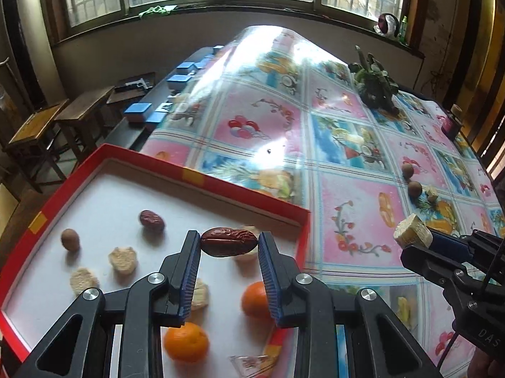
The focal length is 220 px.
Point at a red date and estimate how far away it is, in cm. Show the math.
Pixel: (228, 241)
Endpoints: (228, 256), (230, 227)
Apparent size = √((230 − 228)² + (256 − 227)²) = 29 px
Actual size ≈ 1.6 cm
Distance from the camera = focal length × actual size ÷ apparent size = 220 × 1.6 ÷ 29 = 12.1 cm
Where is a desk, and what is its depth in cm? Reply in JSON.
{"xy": [355, 152], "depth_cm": 29.4}
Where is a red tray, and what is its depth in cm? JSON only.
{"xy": [167, 167], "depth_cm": 23.4}
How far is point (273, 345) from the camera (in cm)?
12.7
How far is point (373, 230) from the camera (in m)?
0.212
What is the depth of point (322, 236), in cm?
21.2
